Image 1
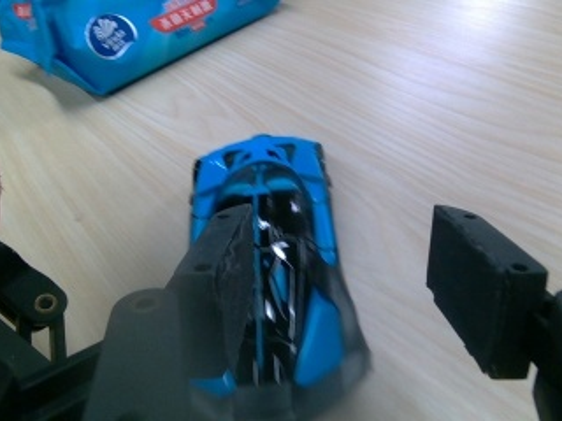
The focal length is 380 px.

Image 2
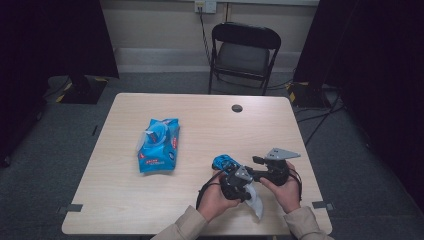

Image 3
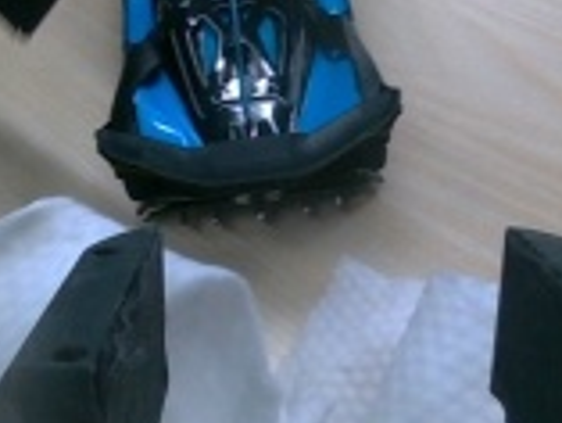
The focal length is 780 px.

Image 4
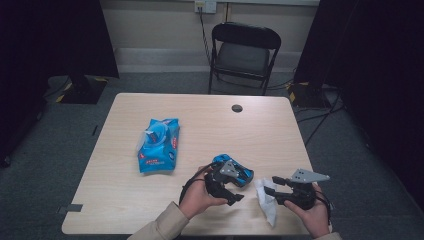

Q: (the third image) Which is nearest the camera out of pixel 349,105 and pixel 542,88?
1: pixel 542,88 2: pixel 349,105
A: 2
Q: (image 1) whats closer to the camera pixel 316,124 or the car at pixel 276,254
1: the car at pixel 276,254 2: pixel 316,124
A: 1
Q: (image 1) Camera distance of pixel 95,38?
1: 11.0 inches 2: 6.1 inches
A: 1
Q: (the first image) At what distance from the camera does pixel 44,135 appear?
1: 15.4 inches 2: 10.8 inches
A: 2
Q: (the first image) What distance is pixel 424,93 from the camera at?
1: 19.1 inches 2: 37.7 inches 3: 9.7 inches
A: 3
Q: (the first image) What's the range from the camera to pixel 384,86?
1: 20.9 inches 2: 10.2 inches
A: 2
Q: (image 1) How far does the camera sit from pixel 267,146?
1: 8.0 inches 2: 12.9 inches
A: 1
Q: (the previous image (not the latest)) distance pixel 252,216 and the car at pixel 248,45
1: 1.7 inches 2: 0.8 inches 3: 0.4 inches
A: 1
